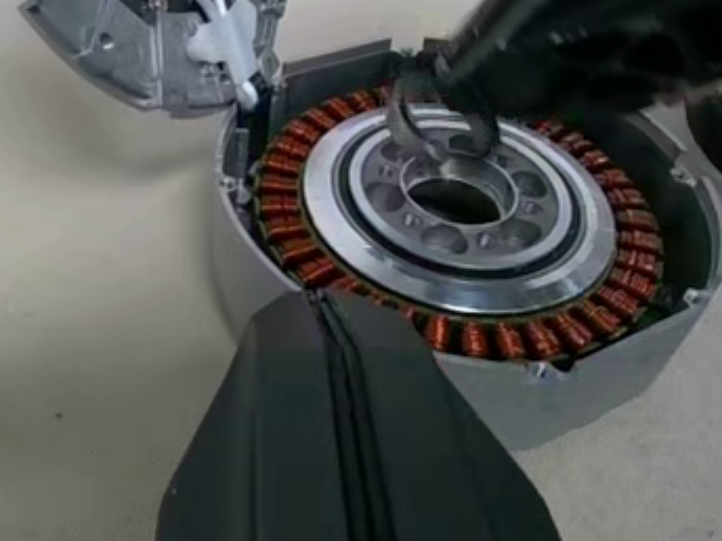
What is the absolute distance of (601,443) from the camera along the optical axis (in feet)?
0.515

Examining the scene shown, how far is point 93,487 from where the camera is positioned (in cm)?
13.3

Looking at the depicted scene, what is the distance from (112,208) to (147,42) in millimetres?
49

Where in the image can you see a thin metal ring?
[439, 124]

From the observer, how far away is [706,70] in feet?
0.421

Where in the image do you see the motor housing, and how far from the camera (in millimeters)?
(469,256), 150 millimeters

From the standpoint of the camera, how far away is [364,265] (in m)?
0.146

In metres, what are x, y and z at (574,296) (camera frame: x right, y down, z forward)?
(0.036, 0.004, 0.149)

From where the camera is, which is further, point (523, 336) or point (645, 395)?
point (645, 395)

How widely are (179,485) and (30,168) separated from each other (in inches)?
5.20

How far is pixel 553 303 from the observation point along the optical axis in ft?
0.483

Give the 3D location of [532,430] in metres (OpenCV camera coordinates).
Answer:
(0.028, 0.027, 0.145)

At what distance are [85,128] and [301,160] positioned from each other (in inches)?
2.52

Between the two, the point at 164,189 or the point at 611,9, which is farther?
the point at 164,189

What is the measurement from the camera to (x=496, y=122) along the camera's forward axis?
0.172 m

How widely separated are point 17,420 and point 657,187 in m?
0.131

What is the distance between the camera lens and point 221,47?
0.159 m

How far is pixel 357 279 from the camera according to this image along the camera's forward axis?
0.476 ft

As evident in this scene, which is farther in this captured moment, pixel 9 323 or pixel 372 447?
pixel 9 323
